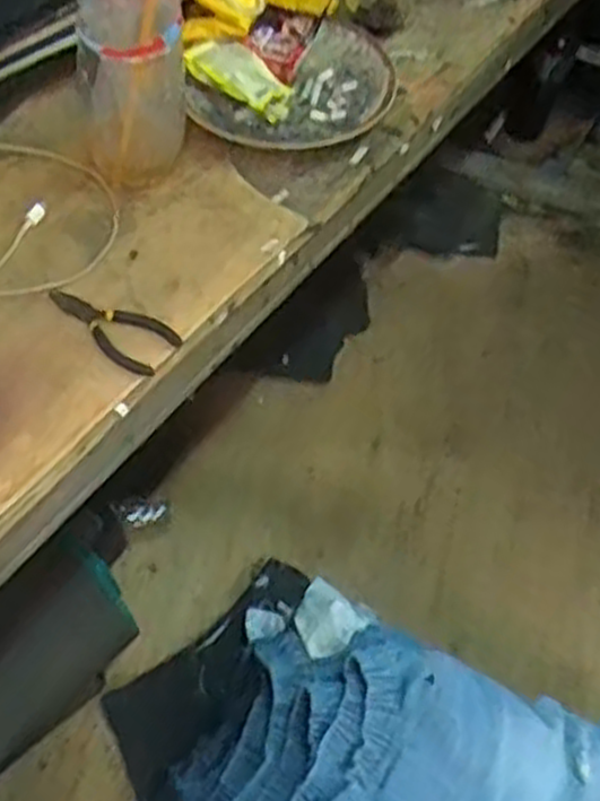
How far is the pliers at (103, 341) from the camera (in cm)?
68.2
